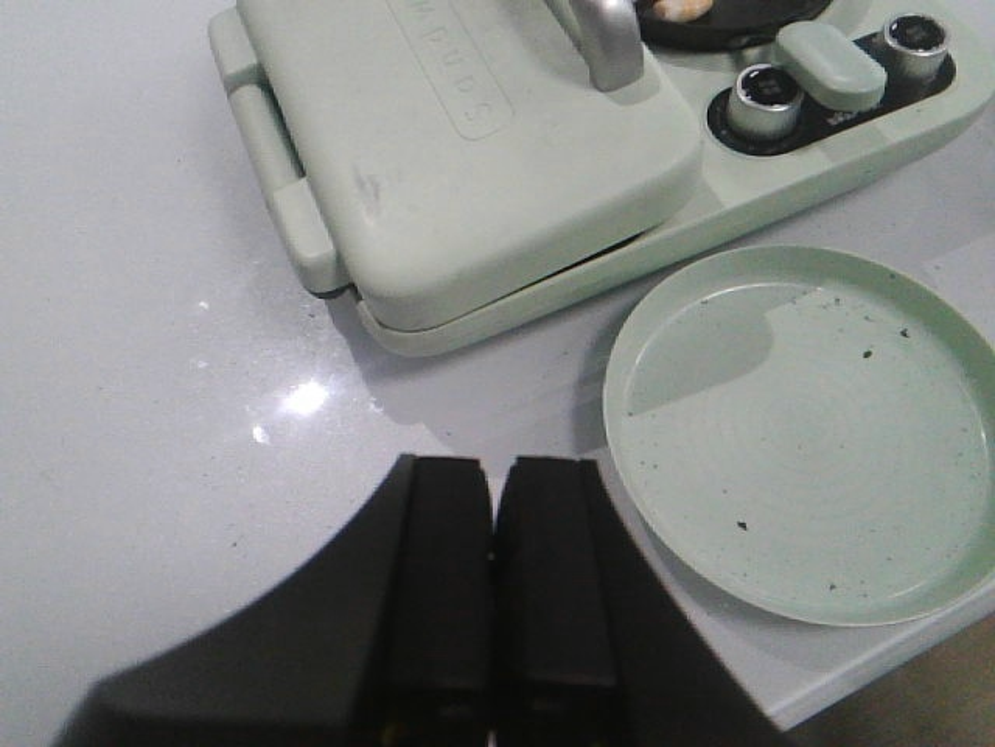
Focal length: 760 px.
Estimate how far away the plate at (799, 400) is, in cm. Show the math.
Actual span ≈ 18.2 cm
Edges: (799, 246), (799, 618)
Apparent span = 618 − 246 = 372 px
Distance from the camera = focal length × actual span ÷ apparent span = 760 × 18.2 ÷ 372 = 37.2 cm
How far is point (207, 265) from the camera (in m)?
0.439
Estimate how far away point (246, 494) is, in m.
0.368
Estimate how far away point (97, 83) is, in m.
0.525
